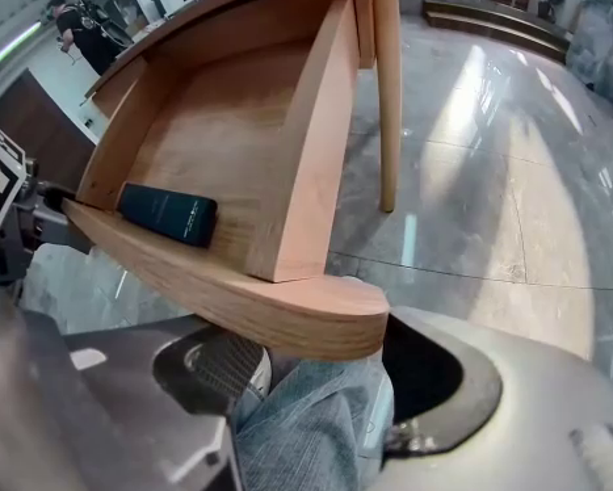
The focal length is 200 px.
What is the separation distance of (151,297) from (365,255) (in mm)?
613

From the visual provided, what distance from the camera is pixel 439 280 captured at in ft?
1.19

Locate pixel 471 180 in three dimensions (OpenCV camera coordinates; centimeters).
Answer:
(43.7, -15.6, 40.1)

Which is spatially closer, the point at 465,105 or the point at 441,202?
the point at 441,202

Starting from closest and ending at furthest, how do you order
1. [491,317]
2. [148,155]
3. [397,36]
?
[397,36] → [148,155] → [491,317]

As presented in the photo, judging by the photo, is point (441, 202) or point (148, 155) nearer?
point (148, 155)

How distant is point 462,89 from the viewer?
1.688ft

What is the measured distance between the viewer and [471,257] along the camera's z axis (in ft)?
1.16

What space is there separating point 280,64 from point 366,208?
1.162 feet

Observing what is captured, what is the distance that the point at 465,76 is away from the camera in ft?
1.77

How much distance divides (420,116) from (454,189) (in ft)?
1.04

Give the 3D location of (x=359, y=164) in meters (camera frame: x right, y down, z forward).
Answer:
(0.145, -0.221, 0.502)

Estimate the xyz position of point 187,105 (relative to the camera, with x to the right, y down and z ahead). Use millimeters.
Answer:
(-178, -192, 219)

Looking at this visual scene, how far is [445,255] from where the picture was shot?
1.223 ft

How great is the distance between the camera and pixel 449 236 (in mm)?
381

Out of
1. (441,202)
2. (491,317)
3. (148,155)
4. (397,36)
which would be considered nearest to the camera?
(397,36)

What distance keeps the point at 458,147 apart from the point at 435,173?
0.15 m

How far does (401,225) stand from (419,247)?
0.214 ft

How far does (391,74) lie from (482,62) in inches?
48.28

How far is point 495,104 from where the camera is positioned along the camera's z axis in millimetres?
451

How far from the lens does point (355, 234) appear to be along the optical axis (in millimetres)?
441

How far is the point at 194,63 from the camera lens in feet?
0.73

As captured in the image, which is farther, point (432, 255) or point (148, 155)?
point (432, 255)
